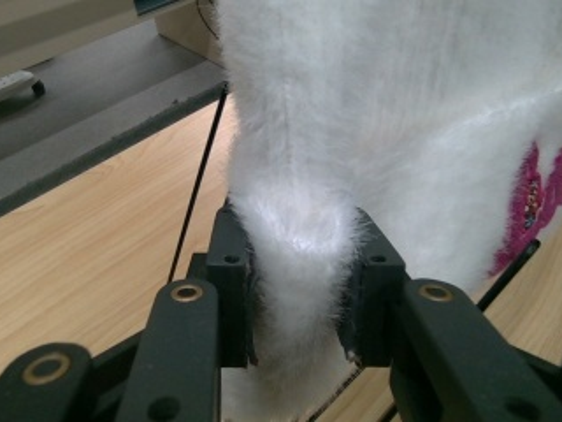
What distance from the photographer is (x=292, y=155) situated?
0.276 feet

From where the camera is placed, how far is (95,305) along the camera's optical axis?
0.30 metres

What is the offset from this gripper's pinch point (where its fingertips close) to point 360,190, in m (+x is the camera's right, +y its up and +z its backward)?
(0.021, 0.012, 0.011)

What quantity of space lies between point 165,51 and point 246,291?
1969mm

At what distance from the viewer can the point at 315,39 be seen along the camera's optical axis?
7.6 centimetres

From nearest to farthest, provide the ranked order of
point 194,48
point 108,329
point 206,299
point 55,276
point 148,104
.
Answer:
point 206,299 → point 108,329 → point 55,276 → point 148,104 → point 194,48

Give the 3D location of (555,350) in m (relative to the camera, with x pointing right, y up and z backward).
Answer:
(0.193, -0.099, -0.286)

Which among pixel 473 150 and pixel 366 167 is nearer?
pixel 366 167

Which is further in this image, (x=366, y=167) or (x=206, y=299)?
(x=366, y=167)

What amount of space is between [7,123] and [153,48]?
0.76 m

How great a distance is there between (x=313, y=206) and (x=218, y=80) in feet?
5.49

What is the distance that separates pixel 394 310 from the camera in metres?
0.08

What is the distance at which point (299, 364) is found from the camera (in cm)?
9.8

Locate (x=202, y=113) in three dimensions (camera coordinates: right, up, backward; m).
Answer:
(-0.100, 0.124, -0.476)

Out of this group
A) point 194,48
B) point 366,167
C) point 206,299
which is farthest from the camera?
point 194,48

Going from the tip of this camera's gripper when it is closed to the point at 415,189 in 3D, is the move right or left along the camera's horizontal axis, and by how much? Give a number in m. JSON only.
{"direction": "right", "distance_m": 0.041}

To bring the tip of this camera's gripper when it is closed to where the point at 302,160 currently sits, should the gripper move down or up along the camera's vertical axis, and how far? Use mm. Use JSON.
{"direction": "up", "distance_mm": 18}

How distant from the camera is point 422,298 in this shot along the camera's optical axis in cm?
7.2

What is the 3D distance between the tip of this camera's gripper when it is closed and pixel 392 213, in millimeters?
36

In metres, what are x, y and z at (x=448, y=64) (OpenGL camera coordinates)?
(0.042, 0.037, -0.099)

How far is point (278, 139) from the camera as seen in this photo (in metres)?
0.08

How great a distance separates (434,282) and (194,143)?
0.39 m

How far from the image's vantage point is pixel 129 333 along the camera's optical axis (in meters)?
0.28

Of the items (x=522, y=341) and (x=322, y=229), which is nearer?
(x=322, y=229)

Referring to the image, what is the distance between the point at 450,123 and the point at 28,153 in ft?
5.11

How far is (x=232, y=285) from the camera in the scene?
77 millimetres

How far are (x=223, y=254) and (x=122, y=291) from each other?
26.5 centimetres
